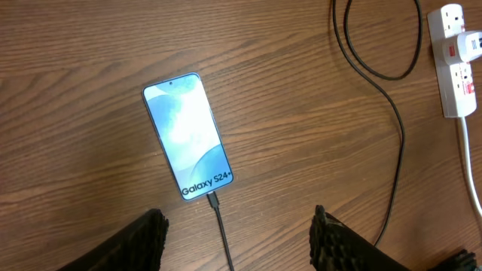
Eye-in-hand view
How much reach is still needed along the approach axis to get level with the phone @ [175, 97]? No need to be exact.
23 cm.

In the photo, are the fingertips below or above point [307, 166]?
Below.

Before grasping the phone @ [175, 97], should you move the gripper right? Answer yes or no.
No.

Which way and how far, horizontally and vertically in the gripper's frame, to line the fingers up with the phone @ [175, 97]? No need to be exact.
8 cm left, then 2 cm down.

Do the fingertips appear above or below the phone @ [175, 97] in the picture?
Below.

